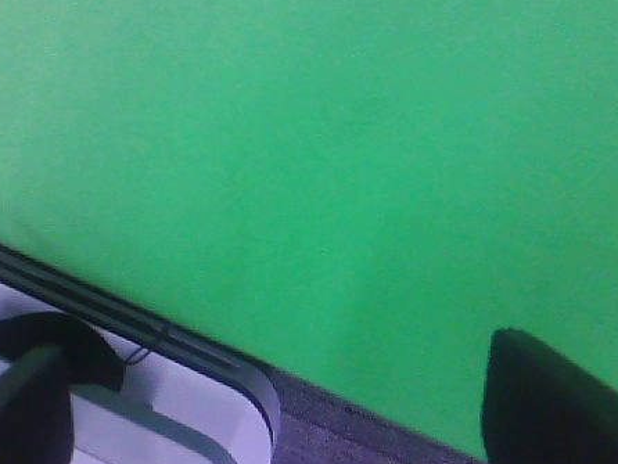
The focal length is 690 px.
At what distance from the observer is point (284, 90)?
30.7 centimetres

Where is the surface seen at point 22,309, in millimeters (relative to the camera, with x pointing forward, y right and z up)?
(328, -137, -37)

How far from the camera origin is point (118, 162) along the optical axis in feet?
1.024

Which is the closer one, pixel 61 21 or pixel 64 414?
pixel 64 414

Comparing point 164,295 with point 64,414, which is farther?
point 164,295

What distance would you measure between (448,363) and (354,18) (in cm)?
15.6

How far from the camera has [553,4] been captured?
30.0cm

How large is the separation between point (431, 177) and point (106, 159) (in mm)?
147

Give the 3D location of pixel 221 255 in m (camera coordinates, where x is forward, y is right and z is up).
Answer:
(0.310, -0.040, -0.011)

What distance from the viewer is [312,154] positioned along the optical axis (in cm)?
30.7

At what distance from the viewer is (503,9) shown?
0.301 meters

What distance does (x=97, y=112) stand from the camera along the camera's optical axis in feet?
1.024

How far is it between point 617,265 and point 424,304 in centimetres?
8.0

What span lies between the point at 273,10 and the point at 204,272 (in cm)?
12.2

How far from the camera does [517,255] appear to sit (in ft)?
0.991

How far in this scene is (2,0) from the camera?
0.314 metres

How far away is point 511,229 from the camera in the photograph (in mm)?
302

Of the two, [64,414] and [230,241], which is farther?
[230,241]

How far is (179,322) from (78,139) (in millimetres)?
96

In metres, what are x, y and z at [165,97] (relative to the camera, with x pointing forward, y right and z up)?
(0.310, -0.065, 0.061)
